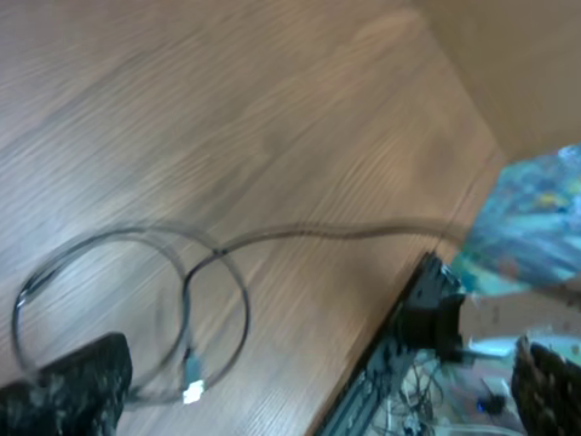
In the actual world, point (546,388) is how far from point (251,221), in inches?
roughly 17.5 inches
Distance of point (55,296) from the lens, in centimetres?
Close to 38.8 centimetres.
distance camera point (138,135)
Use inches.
Roughly 18.0 inches.
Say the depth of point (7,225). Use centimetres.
Around 38.1 centimetres.
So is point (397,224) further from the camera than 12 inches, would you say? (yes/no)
yes
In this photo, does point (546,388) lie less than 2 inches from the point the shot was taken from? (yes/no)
no
